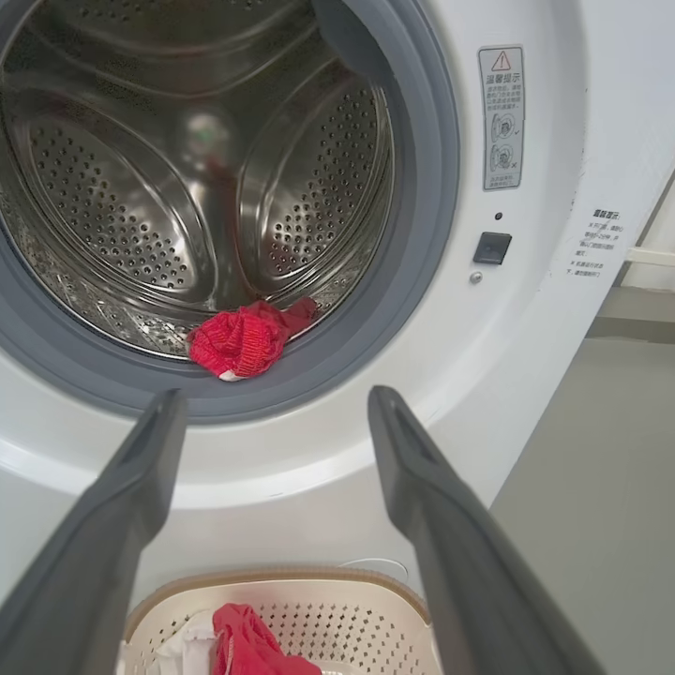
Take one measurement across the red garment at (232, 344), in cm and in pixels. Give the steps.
Actual size ≈ 11.4 cm
Edges: (189, 358), (312, 321)
Size in the image = sqrt((312 - 189)^2 + (358 - 321)^2) = 128 px
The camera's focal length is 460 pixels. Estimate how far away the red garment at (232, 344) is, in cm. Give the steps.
Distance from the camera = focal length * actual size / size in the image = 460 * 11.4 / 128 = 41.0 cm
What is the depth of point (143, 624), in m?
0.404
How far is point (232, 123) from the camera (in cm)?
57.8
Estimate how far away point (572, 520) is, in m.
0.750
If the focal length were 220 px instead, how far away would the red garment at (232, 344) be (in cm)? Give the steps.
Distance from the camera = focal length * actual size / size in the image = 220 * 11.4 / 128 = 19.6 cm
